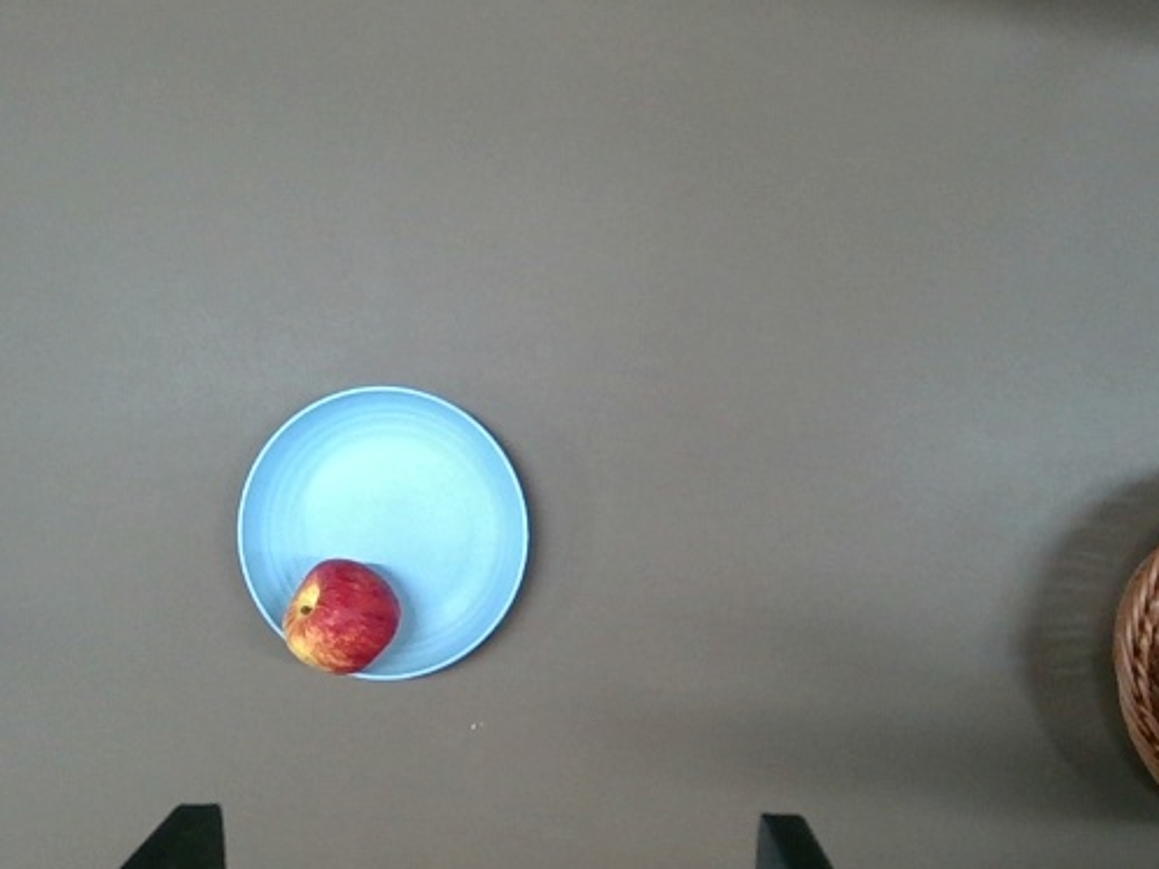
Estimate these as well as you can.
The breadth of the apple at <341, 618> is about 69 millimeters.
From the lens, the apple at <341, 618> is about 578 millimeters away.
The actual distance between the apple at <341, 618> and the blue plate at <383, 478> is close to 106 millimeters.
